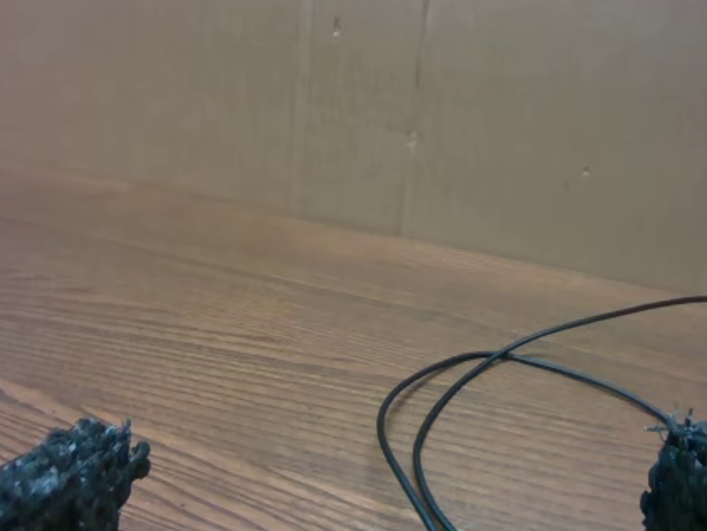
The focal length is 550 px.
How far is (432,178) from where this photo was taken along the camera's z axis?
627 millimetres

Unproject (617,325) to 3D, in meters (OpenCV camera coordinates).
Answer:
(0.255, 0.057, 0.507)

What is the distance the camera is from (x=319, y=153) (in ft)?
2.187

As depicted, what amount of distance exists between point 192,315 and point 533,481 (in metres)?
0.306

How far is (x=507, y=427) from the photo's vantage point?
0.376m

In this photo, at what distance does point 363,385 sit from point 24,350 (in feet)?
0.835

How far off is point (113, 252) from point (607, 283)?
528 millimetres

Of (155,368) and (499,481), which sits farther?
(155,368)

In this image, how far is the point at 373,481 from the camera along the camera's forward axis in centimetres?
33.0

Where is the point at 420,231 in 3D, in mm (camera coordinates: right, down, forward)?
(83, -42, 656)

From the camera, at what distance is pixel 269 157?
2.270ft

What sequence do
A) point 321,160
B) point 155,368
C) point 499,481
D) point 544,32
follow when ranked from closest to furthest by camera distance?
point 499,481 < point 155,368 < point 544,32 < point 321,160

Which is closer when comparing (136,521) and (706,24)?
(136,521)

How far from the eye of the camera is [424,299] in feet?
1.739

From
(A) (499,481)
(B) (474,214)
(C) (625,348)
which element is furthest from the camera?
(B) (474,214)

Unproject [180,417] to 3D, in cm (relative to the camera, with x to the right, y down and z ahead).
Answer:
(-11.3, 10.0, 37.1)

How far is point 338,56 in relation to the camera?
2.007ft

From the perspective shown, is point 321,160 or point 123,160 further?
point 123,160

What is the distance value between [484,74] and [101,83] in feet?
1.653

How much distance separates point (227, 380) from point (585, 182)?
0.414 metres

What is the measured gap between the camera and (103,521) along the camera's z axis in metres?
0.092

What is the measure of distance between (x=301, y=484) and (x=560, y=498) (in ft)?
0.510

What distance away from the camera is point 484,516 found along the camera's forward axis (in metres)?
0.310
